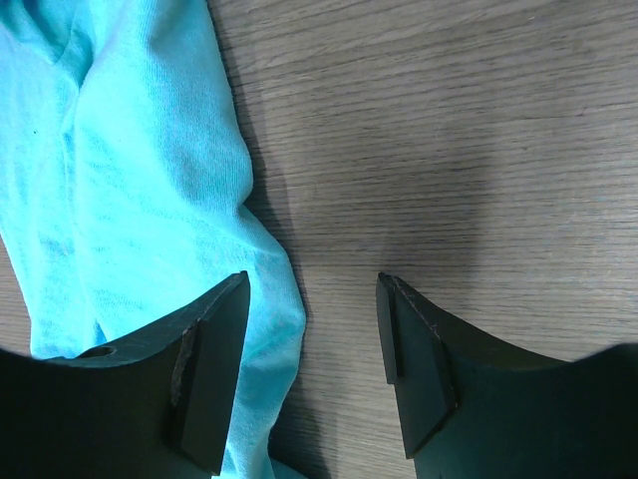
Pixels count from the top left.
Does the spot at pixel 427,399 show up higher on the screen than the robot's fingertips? no
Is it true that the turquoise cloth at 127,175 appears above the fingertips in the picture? yes
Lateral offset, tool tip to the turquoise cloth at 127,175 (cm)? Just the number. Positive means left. +7.5
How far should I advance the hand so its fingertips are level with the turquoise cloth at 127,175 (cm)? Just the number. 3.7
